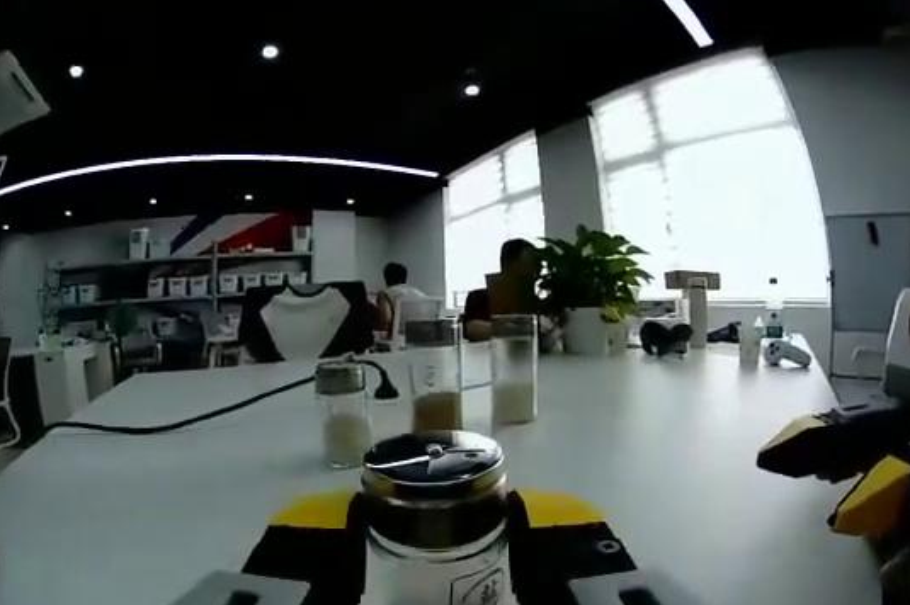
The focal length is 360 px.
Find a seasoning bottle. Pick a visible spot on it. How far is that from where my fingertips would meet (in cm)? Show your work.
Where the fingertips would meet: at (433, 474), depth ≈ 12.4 cm
Seasoning bottle: at (514, 354), depth ≈ 38.2 cm
Ahead = object depth - fingertip depth = 38.2 - 12.4 = 25.8 cm
Right of the fingertips ≈ 8.3 cm
Down from the fingertips ≈ -3.1 cm
Straight-line distance = √(ahead² + right² + down²) = √(25.8² + 8.3² + (-3.1)²) = 27.3 cm
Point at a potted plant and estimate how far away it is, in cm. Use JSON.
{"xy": [589, 279], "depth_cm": 90.0}
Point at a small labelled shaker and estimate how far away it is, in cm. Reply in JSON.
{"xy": [339, 379], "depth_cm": 28.0}
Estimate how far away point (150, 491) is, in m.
0.19
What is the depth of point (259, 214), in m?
4.62
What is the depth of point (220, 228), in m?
4.35
